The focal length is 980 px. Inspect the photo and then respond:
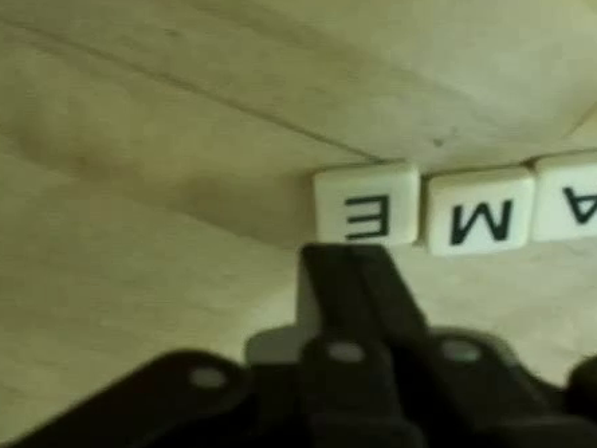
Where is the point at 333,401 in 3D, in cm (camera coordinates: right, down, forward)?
(0.4, 2.1, 11.7)

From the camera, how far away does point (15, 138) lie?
167 mm

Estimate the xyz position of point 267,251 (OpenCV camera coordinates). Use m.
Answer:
(-0.006, 0.005, 0.193)

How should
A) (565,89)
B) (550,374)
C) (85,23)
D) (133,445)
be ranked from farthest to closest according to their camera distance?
(550,374), (565,89), (85,23), (133,445)

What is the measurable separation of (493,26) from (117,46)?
0.06m

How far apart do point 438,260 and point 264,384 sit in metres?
0.08

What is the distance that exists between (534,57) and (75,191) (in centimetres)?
8.2

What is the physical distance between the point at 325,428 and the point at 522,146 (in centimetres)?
9.0

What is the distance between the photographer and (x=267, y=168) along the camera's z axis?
0.582 ft

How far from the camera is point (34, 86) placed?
0.522 ft

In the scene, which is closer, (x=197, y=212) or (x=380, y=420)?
(x=380, y=420)

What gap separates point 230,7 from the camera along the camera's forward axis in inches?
5.99

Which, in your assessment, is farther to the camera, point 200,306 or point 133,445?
point 200,306

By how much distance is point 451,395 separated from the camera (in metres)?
0.12

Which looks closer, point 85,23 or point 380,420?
point 380,420

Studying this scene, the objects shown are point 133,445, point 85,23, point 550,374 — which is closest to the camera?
point 133,445

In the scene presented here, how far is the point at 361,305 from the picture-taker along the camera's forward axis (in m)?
0.15

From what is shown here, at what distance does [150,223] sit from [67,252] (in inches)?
0.73

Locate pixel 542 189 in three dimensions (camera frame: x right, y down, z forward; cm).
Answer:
(4.2, -0.6, 18.2)

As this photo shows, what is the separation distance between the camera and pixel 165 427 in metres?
0.11

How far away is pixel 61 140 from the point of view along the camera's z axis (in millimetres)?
168

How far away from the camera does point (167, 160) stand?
0.17 meters

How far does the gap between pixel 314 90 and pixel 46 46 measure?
0.147ft
